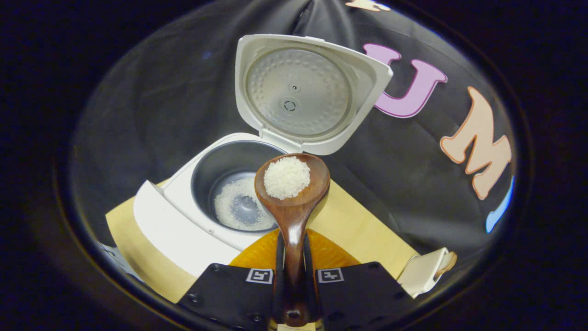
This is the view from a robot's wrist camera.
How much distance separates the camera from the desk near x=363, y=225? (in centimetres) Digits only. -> 39.2
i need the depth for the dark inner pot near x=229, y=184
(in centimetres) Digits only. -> 32.2
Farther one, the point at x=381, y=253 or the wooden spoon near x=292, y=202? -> point at x=381, y=253
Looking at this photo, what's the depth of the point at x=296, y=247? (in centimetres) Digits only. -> 9.9
